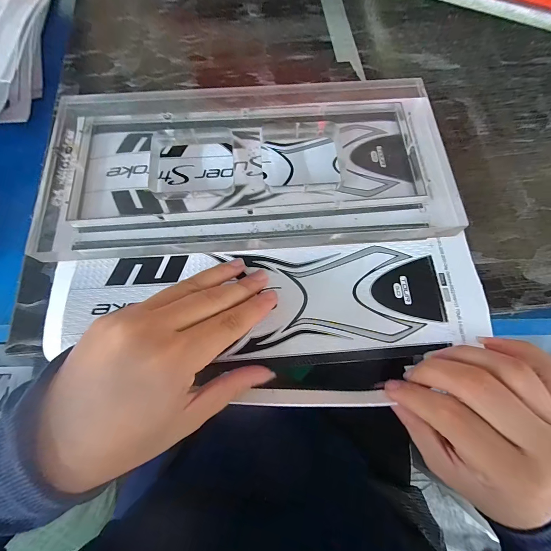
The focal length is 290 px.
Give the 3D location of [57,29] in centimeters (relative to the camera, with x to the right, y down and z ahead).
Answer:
(-27.3, -30.8, 36.3)

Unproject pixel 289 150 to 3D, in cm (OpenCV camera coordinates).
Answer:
(1.3, -11.1, 25.7)

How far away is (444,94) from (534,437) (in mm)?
294

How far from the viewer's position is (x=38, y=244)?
0.692 ft

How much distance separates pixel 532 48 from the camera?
0.995ft

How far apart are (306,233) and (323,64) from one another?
0.683ft

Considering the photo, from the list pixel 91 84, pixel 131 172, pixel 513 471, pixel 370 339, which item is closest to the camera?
pixel 513 471

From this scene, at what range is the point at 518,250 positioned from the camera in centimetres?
22.9

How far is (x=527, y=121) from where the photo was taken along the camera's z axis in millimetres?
273

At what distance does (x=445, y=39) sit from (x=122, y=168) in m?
0.356

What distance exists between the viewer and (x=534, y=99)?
280 millimetres

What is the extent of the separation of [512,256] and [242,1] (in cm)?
39.0

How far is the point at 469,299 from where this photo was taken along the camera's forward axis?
8.39 inches

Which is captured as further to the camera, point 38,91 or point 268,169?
point 38,91

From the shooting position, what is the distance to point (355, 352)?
0.679 feet

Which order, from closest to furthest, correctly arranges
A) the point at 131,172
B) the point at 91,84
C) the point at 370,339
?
the point at 370,339, the point at 131,172, the point at 91,84

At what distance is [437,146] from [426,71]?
10.7 cm

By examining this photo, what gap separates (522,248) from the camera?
0.753 ft

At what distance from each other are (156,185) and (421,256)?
0.222 meters

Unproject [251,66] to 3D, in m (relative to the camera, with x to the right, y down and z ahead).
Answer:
(-0.025, -0.216, 0.298)

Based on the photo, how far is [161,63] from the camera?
30.0 centimetres

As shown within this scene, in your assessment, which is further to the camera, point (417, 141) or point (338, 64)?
point (338, 64)

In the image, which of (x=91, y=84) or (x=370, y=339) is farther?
(x=91, y=84)
